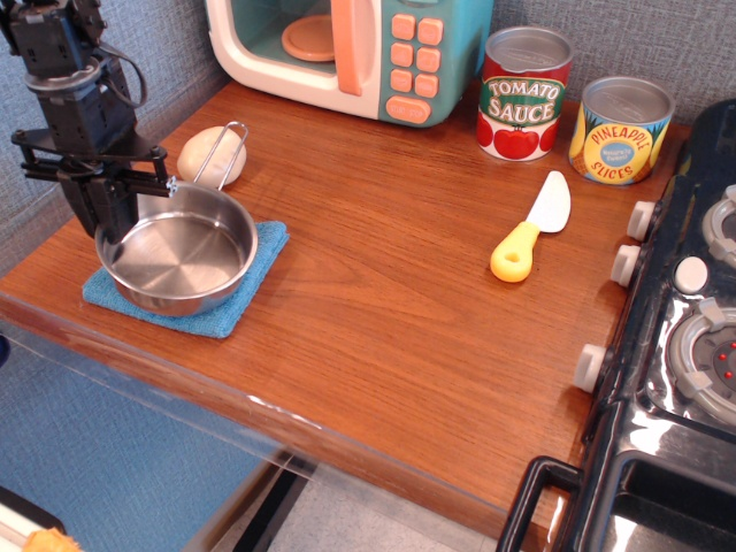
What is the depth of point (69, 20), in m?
0.37
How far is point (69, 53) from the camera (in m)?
0.37
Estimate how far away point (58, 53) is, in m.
0.37
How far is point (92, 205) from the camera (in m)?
0.44
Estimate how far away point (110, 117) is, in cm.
41.2
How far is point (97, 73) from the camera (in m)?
0.39
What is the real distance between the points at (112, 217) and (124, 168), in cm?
3.2
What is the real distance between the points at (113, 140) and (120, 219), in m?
0.05
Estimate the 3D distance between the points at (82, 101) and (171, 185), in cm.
6.7
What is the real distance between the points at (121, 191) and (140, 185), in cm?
1.3
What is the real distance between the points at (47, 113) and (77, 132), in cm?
1.9
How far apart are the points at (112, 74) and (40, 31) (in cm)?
5.0
